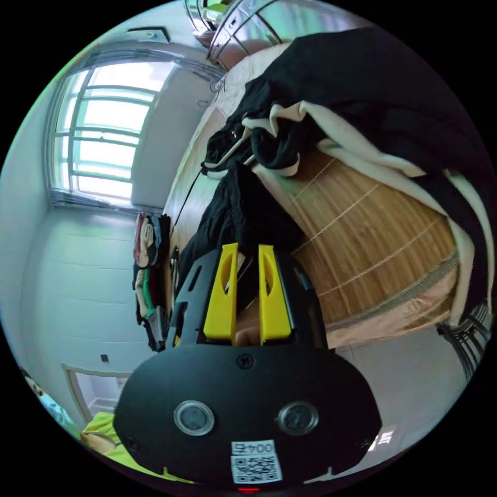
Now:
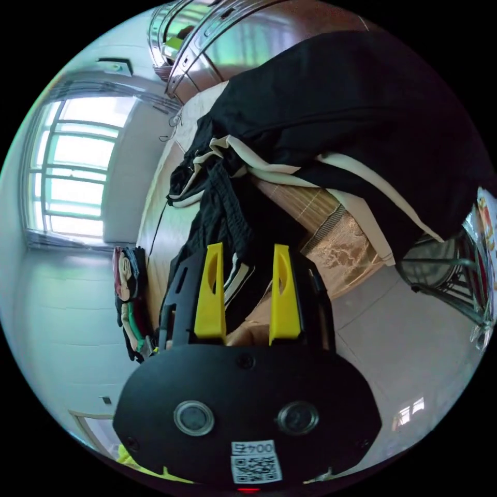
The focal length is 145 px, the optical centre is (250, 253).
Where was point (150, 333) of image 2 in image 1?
[162, 303]
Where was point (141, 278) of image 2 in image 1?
[162, 247]
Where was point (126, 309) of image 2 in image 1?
[142, 275]
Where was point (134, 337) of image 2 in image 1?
[145, 305]
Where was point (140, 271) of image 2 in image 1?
[162, 239]
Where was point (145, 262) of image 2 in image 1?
[169, 231]
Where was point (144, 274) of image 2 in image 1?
[166, 243]
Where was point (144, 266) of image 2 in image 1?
[168, 235]
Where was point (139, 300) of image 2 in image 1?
[156, 268]
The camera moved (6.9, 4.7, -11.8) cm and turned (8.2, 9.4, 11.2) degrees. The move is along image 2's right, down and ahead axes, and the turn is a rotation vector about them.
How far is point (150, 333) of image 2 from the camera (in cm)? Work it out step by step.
Match in image 1: (162, 303)
Lens distortion: too large to triangulate
Depth by eye ≈ 121.0 cm
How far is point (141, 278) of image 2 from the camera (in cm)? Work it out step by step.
Match in image 1: (162, 247)
Lens distortion: too large to triangulate
Depth by eye ≈ 126.1 cm
